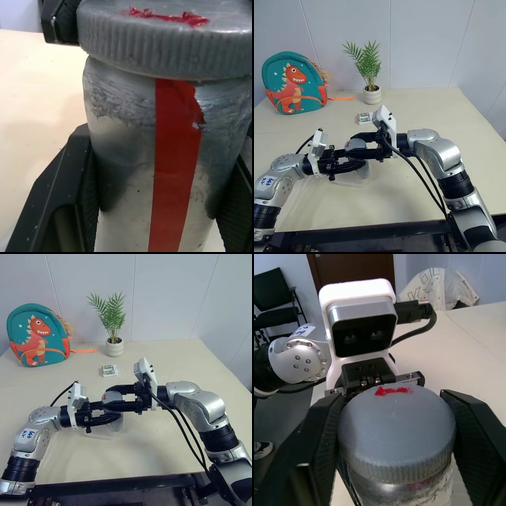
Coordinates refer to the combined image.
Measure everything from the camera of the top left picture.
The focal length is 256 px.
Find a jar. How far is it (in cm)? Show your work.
Position in the image: (168, 169)
Edges: (88, 126), (248, 126)
Apparent size = 248 - 88 = 160 px
Real size: about 4.0 cm
Depth = focal length * real size / apparent size = 256 * 4.0 / 160 = 6.4 cm
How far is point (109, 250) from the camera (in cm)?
8.7
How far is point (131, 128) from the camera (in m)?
0.06
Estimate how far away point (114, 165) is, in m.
0.07
